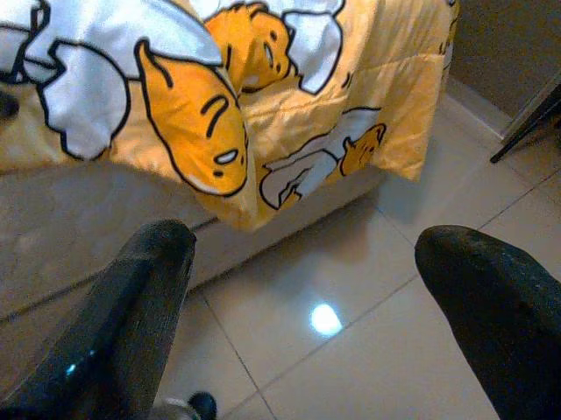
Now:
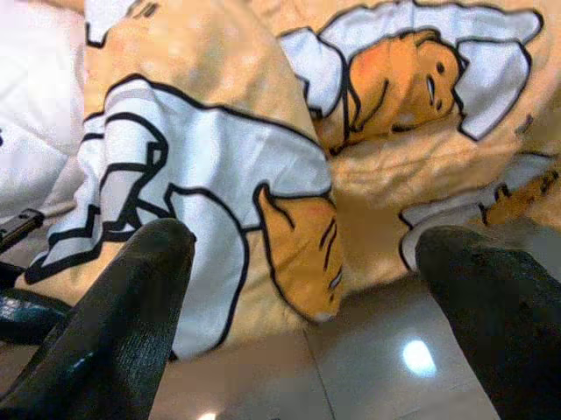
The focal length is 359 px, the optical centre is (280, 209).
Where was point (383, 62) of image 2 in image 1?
[224, 32]
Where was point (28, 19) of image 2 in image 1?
out of view
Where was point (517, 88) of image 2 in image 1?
[336, 51]
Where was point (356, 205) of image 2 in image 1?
hidden
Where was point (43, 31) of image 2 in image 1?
out of view
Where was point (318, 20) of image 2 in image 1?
out of view
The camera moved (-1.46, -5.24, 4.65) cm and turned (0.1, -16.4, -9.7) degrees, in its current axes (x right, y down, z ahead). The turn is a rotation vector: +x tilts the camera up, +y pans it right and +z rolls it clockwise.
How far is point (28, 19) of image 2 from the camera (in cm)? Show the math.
Match in image 1: out of view, so can't triangulate
Estimated depth ~ 40.5 cm
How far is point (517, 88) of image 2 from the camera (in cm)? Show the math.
Match in image 1: (336, 51)
Lens distortion: small
Corrected for the turn = (336, 51) rotated by (-0.1, 16.4, 9.7) degrees = (479, 57)
Shift in x = 479 - 517 = -38 px
Pixels from centre = 479 - 280 = 199 px
Depth = (focal length * move right - pixels from centre * move ahead) / shift = (359 * (-1.46) - 199 * 4.65) / (-38) = (-524.14 - 925.35) / (-38) = -1449.49 / (-38) = 38.1 cm
